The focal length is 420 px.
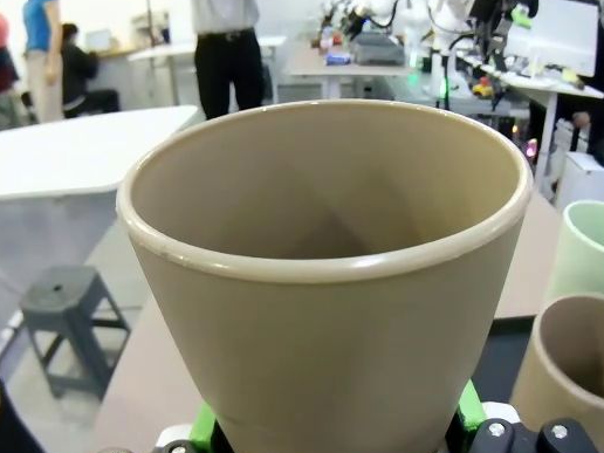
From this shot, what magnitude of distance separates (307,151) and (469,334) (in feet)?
0.220

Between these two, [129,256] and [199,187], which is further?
[129,256]

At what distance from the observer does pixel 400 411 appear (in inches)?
2.78

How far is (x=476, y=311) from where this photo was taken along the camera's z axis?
65 mm

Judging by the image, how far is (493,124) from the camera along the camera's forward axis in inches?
77.18

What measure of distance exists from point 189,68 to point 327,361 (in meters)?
3.822

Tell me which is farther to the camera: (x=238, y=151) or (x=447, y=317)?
(x=238, y=151)

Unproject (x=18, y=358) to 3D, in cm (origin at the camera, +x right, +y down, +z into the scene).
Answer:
(-115.2, 52.7, 140.3)

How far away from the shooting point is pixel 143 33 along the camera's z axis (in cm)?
382.0

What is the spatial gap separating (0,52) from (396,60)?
12.433ft

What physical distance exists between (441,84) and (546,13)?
2.212 feet

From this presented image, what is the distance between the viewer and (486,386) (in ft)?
1.121

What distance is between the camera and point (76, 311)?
1174 millimetres

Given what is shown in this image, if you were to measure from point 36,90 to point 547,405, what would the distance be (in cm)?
322.6

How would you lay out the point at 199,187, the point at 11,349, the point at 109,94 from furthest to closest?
the point at 109,94
the point at 11,349
the point at 199,187

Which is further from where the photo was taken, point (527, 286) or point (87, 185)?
point (87, 185)

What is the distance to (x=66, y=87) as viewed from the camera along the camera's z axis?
2973 mm

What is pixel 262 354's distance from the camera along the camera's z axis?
0.061m

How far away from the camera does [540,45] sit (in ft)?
5.810

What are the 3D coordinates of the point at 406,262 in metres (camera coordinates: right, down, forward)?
(0.013, 0.005, 0.052)

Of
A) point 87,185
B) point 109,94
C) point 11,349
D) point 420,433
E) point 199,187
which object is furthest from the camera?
point 109,94

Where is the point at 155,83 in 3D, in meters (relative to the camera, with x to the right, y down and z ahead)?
(-1.256, -1.218, 3.368)

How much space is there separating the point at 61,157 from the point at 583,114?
2709 millimetres
